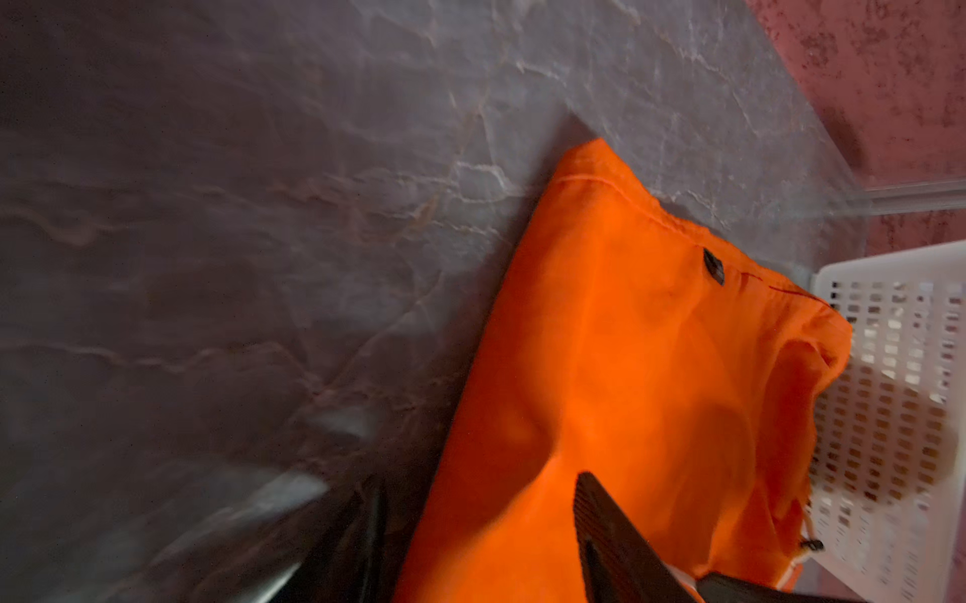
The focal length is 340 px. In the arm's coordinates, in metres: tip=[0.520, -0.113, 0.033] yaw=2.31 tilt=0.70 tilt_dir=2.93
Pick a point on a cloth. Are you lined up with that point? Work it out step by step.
Cloth: at (649, 375)
Where the gripper would land if it went straight down: (462, 482)
Error right in the image ≈ 0.109 m
Error up in the image ≈ 0.010 m
Image right, in the arm's axes = (cos(yaw), sin(yaw)) = (cos(2.31), sin(2.31)) = (-0.674, 0.739)
Image up, in the arm's axes = (-sin(yaw), cos(yaw)) = (-0.739, -0.674)
Move = error right · image right + error up · image up = 0.109 · (-0.674, 0.739) + 0.010 · (-0.739, -0.674) = (-0.081, 0.074) m
Goal = tip + move = (0.520, -0.113) + (-0.081, 0.074) = (0.439, -0.039) m
Length of the move = √((-0.081)² + 0.074²) = 0.110 m
Lined up (within 0.02 m)? 0.110 ≥ 0.02, so no
